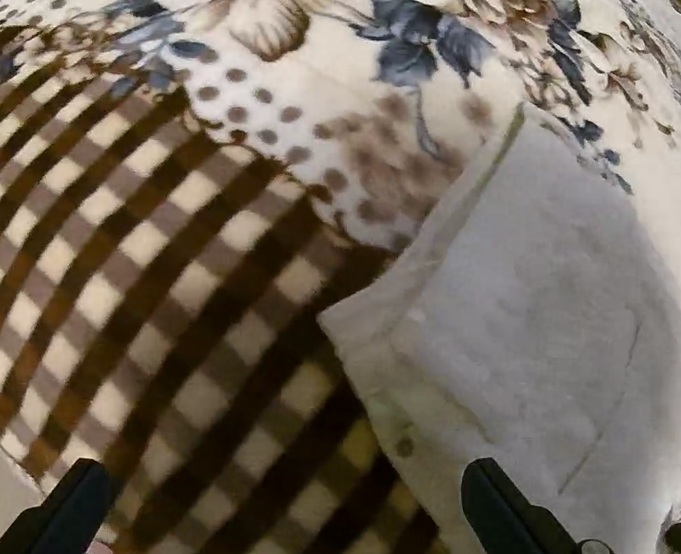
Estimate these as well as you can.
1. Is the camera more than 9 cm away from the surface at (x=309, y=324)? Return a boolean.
True
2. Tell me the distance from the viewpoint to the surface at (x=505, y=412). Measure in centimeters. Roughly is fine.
Around 16 cm.
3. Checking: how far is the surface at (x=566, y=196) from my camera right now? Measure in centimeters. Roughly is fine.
Around 21 cm.
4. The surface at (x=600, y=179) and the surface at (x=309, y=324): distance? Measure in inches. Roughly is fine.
Around 8 in.
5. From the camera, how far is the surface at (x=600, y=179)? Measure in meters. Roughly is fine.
Around 0.22 m.
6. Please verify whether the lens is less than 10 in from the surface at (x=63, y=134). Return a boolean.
True
